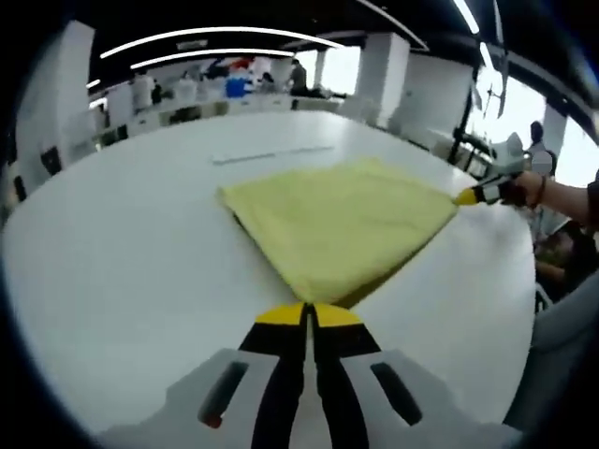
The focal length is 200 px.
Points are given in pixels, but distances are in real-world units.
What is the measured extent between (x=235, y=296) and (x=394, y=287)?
0.467 ft

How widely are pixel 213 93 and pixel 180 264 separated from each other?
92.21 inches

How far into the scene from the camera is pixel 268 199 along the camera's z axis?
10.07 inches

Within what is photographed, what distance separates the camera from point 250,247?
7.52 inches

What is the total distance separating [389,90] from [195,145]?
4283 millimetres

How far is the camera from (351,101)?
86.21 inches

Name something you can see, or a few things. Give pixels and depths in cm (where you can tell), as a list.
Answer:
- yellow garment (342, 224): 22.7 cm
- white table (122, 253)

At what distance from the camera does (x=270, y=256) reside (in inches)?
7.03

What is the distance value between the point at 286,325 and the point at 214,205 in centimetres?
20.3

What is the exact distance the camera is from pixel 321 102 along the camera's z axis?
2.604 meters

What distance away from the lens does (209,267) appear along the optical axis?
0.164 meters

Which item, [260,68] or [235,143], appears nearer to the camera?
[235,143]

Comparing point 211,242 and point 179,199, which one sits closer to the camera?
point 211,242

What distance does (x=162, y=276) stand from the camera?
145 mm

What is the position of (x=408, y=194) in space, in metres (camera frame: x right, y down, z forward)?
(0.178, -0.043, 0.314)

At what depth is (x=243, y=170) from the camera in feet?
1.077

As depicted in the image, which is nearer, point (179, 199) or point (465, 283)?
point (465, 283)

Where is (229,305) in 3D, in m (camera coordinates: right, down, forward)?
(-0.061, 0.069, 0.139)
